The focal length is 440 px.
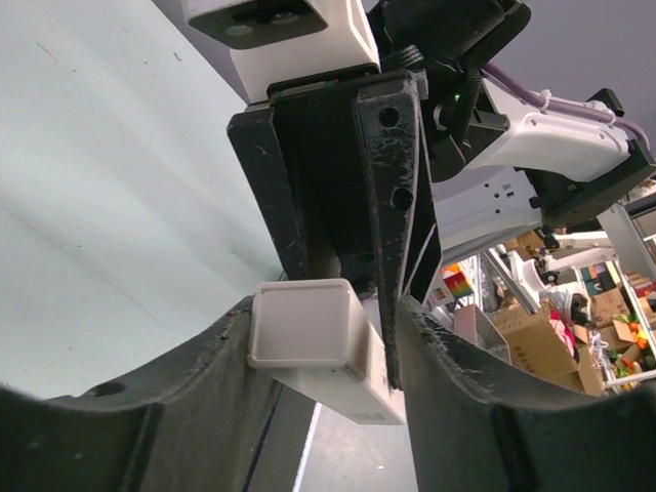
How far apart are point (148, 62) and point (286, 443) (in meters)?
0.539

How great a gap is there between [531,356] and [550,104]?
3317 mm

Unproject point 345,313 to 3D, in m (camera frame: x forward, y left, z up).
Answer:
(0.125, -0.005, -0.019)

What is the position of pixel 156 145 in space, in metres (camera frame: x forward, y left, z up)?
(0.565, 0.220, 0.129)

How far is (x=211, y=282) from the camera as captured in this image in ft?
1.762

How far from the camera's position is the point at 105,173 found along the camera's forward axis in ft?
1.610

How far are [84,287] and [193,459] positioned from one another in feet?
1.348

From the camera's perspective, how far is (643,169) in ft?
1.309

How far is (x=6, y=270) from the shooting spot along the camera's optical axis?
0.377 meters

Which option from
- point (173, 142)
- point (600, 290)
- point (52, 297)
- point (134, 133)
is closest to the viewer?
point (52, 297)

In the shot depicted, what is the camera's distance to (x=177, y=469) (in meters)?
0.063

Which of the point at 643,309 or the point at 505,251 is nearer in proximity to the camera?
the point at 505,251

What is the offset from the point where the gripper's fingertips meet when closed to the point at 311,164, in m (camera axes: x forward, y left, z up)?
(0.047, 0.008, 0.055)

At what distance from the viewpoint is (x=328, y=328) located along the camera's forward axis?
124 millimetres

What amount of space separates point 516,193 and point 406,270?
0.353 meters

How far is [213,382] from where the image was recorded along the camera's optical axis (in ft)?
0.274

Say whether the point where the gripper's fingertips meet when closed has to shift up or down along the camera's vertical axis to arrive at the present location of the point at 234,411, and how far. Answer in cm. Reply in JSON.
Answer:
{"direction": "down", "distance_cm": 1.7}

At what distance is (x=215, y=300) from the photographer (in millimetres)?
530

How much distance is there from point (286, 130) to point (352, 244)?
0.066 metres

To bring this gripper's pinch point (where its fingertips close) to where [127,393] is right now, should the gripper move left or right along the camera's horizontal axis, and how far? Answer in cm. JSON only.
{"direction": "left", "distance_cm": 3.1}

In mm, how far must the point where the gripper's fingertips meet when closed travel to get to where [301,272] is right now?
46

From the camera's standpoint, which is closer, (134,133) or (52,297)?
(52,297)

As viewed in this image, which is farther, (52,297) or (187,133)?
(187,133)

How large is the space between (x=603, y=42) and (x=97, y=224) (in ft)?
2.380

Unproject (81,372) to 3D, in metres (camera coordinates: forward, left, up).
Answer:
(0.386, 0.216, -0.111)

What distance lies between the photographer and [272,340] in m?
0.125

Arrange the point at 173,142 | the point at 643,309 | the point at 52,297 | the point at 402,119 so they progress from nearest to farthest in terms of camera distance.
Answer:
1. the point at 402,119
2. the point at 52,297
3. the point at 173,142
4. the point at 643,309
